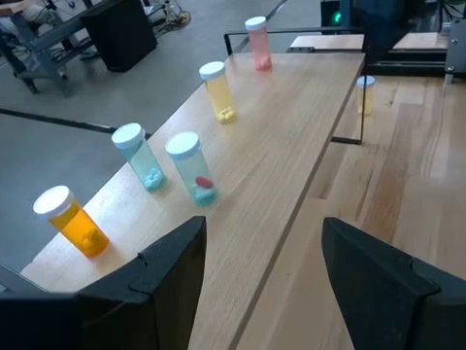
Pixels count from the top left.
Operator: Towing the yellow bottle at <57, 207> and the pink bottle at <255, 23> away from the lens together, is the pink bottle at <255, 23> the trailing one?
Robot: no
Operator: To keep a tool well away from the yellow bottle at <57, 207>, on which side of the pink bottle at <255, 23> should it wait, right or left in the image?
Robot: right
Operator: Scanning this photo from bottom to top, which of the yellow bottle at <57, 207> or the pink bottle at <255, 23> do you reach last?
Robot: the pink bottle
Operator: If I poke the right side of the pink bottle at <255, 23>, as seen in the image, does it move closer to the yellow bottle at <57, 207>?
Robot: yes
Operator: If both were identical tools, which would look smaller to this wrist camera, the pink bottle at <255, 23> or the yellow bottle at <57, 207>?
Robot: the pink bottle
